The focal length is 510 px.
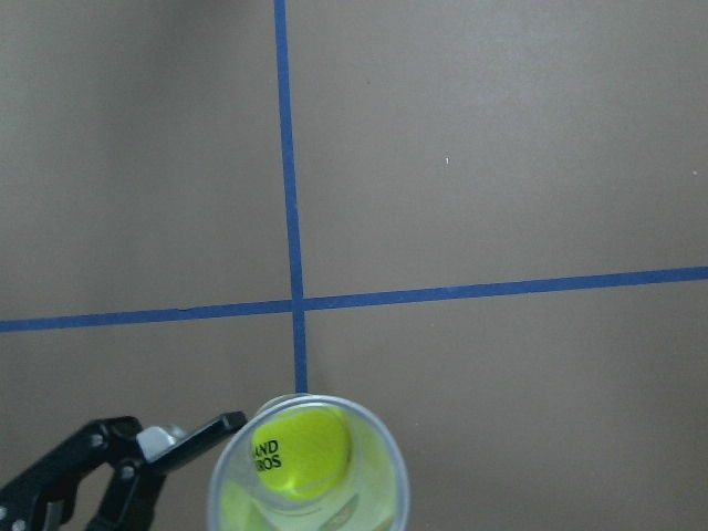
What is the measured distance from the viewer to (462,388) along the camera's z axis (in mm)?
400

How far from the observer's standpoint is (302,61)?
44.6 centimetres

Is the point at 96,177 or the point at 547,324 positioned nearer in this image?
the point at 547,324

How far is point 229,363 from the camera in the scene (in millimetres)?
418

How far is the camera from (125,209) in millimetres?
442

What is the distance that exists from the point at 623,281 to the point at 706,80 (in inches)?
7.12

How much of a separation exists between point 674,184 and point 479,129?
0.159 meters

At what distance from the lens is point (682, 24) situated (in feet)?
1.380

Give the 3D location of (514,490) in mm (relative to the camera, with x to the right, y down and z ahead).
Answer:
(122, 173, 387)

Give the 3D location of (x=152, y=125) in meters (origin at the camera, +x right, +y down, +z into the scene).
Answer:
(-0.178, -0.122, 0.450)

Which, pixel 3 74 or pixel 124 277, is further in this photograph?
pixel 3 74

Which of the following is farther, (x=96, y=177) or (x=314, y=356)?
(x=96, y=177)

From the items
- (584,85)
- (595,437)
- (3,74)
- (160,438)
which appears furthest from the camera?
(3,74)

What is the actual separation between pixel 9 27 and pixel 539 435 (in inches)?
23.23

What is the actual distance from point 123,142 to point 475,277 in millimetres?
326

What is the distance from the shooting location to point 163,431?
22.5 centimetres

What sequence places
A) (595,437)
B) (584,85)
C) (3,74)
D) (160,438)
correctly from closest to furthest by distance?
1. (160,438)
2. (595,437)
3. (584,85)
4. (3,74)

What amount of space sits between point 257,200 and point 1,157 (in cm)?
24.1

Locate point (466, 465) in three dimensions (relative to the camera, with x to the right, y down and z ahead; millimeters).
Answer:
(86, 155, 393)

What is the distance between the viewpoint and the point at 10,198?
0.453m

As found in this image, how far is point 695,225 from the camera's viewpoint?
40.1 cm

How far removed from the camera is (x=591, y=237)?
406 mm
